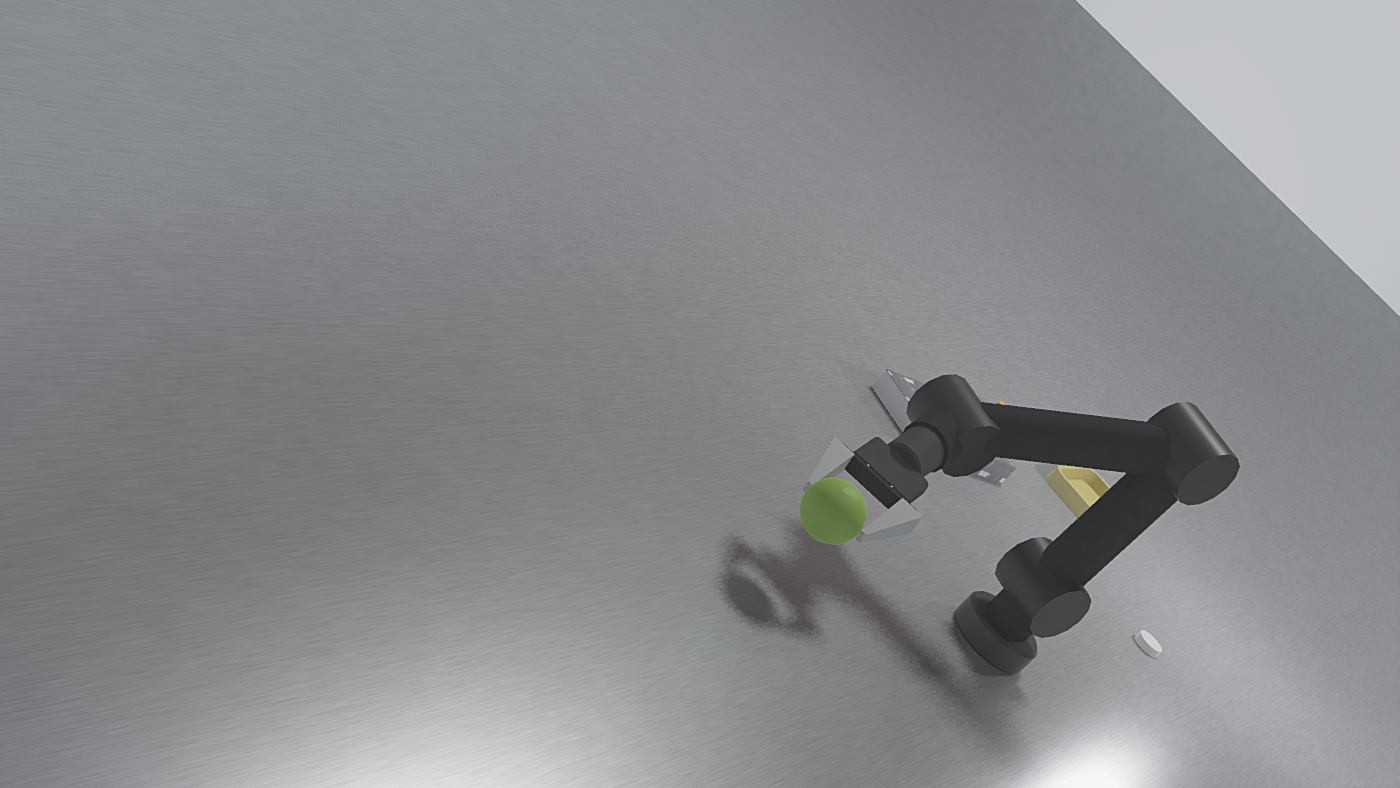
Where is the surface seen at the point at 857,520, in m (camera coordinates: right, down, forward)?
(0.160, 0.129, 2.107)

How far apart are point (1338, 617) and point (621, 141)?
1.561 meters

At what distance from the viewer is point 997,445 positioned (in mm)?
2309

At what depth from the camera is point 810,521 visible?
2.109 m

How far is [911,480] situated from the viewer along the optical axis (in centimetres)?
221.1

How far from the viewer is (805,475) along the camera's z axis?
2.444 m

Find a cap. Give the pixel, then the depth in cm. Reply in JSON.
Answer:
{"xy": [1148, 643], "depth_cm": 277.3}

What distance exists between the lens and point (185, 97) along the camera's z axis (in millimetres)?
2095

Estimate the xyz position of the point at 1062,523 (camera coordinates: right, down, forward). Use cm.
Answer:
(51.5, 18.4, 294.6)

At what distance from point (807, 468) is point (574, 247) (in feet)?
1.264

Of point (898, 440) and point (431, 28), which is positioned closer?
point (898, 440)

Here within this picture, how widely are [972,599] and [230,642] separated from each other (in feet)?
3.709

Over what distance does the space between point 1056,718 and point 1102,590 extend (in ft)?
1.561

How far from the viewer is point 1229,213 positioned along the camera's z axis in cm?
610.6

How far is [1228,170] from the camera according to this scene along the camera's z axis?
22.216ft

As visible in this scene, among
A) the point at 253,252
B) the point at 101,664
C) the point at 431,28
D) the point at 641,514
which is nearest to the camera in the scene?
the point at 101,664

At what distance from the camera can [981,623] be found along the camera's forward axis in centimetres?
238.3

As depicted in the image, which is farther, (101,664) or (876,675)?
(876,675)
